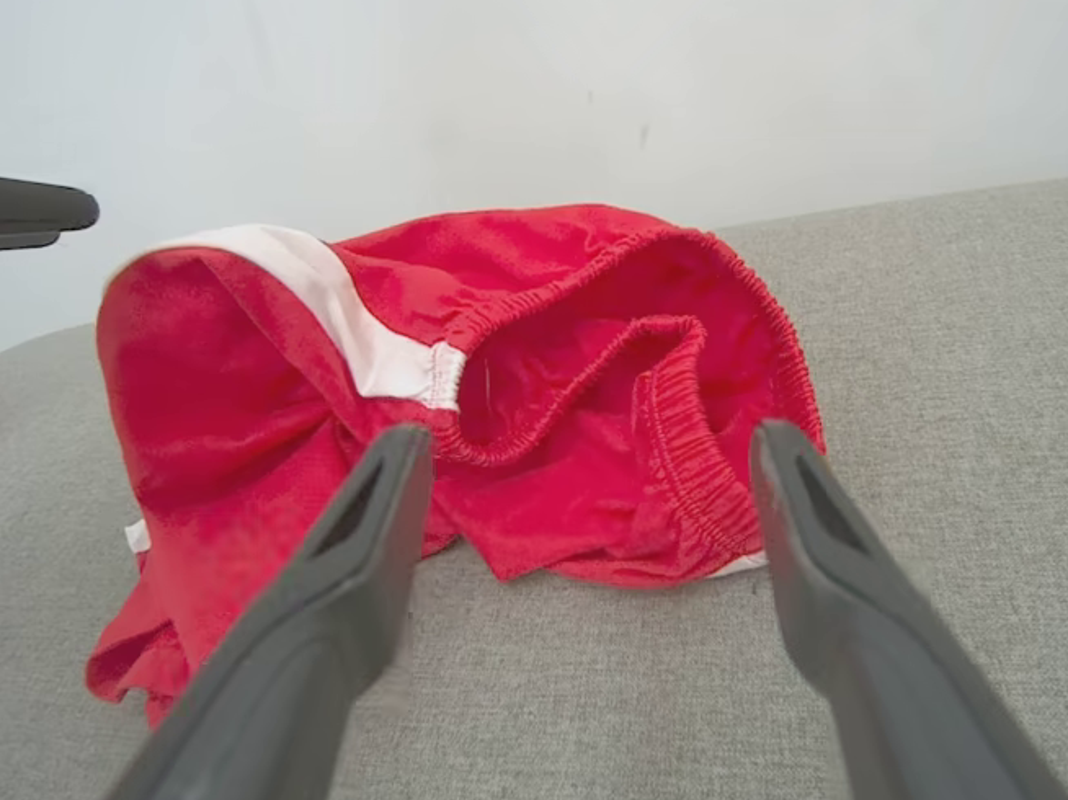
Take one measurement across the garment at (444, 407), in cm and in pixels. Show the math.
Real size ≈ 20.5 cm
Edge pixels: (134, 490), (786, 317)
Size in pixels = √((786 - 134)² + (490 - 317)²) = 675 px
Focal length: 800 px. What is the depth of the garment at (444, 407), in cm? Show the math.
Distance from the camera = focal length · real size / size in pixels = 800 · 20.5 / 675 = 24.3 cm
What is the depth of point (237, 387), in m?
0.252
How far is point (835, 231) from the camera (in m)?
0.396
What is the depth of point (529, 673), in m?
0.220
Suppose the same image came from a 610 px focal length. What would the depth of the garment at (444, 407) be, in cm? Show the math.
Distance from the camera = focal length · real size / size in pixels = 610 · 20.5 / 675 = 18.5 cm
